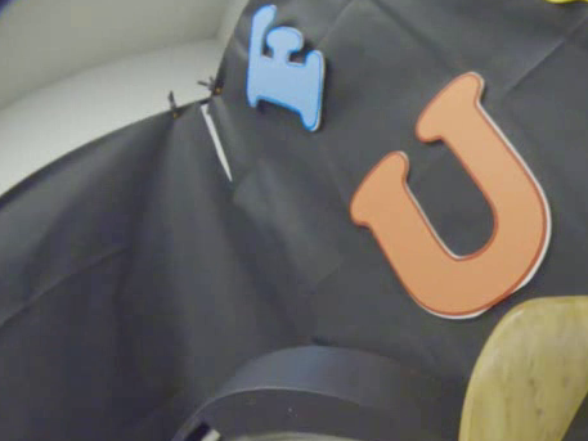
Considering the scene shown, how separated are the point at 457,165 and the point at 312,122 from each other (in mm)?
341

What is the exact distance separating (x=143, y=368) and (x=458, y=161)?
2.575 ft

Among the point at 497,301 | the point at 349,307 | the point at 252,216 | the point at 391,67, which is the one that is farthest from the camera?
the point at 252,216

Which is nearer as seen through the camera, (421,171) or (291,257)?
(421,171)

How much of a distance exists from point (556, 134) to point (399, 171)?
0.26 m

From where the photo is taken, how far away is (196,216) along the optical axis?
3.264ft

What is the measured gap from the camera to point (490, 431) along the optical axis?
0.07 metres

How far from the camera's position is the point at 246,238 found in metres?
1.01

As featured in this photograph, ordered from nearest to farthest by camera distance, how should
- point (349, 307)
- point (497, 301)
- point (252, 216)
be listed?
point (497, 301), point (349, 307), point (252, 216)

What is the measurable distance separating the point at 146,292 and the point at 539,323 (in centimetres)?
90.6

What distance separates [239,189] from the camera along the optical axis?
1.06m

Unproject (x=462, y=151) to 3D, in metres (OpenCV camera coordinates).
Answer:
(0.223, -0.116, 0.555)

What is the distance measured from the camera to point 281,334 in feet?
3.14

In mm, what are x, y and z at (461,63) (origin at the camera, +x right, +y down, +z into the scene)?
(201, -259, 534)

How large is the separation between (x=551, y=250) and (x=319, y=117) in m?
0.51

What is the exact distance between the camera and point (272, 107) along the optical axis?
923mm

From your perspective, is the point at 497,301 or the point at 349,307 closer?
the point at 497,301

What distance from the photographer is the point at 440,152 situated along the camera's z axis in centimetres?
58.8

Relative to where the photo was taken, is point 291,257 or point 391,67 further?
point 291,257

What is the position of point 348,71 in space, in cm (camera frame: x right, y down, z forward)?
(6.6, -29.9, 71.8)

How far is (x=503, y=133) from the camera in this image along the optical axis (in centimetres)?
50.0

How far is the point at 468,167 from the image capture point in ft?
1.80

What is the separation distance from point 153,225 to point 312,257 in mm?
383
